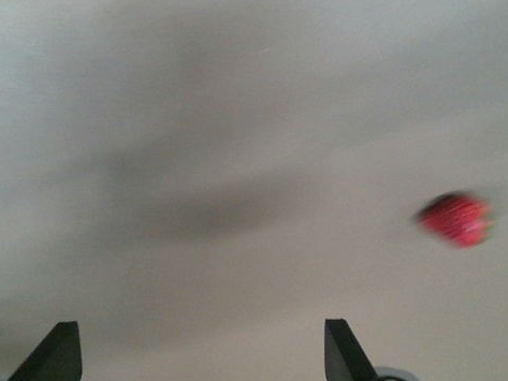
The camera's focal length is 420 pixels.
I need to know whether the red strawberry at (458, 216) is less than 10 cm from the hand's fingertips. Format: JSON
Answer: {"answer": false}
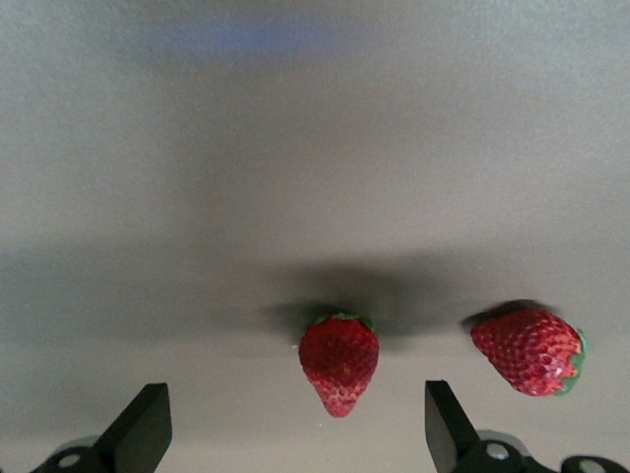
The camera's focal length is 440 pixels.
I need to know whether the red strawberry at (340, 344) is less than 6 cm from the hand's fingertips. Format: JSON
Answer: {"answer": true}
